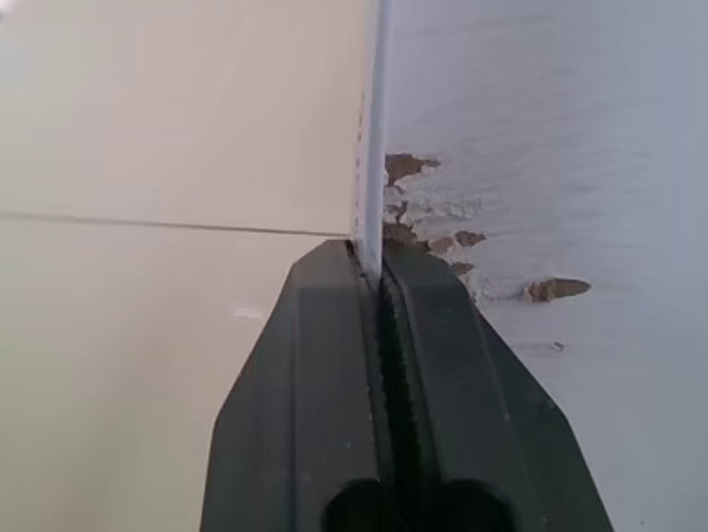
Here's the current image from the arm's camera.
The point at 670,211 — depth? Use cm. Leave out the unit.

11.8

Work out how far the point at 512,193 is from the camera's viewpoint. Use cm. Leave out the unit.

11.2

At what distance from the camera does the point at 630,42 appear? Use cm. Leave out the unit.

11.9

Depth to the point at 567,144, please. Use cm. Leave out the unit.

11.5

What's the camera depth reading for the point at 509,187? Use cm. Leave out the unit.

11.2

